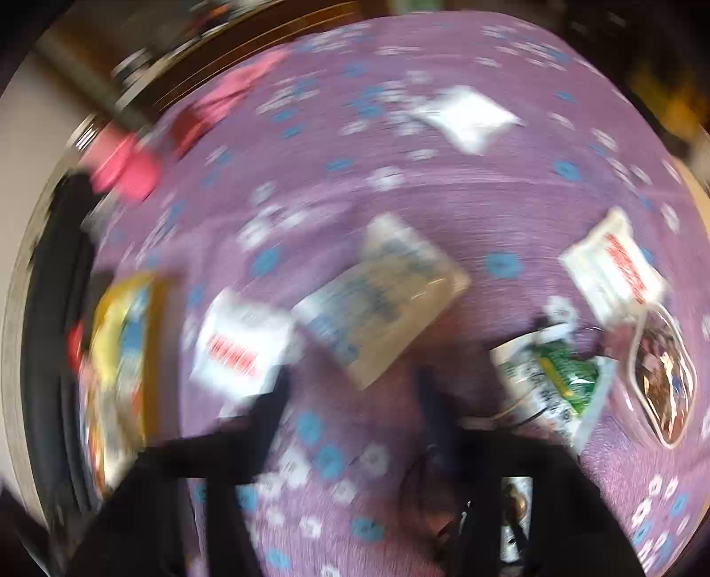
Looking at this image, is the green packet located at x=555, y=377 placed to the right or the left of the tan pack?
right
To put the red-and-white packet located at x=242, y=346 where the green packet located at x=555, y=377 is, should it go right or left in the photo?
right
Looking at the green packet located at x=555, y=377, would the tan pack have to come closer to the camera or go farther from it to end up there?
closer
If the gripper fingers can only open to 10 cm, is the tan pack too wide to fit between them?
no
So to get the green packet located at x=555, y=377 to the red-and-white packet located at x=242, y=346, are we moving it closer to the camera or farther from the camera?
farther
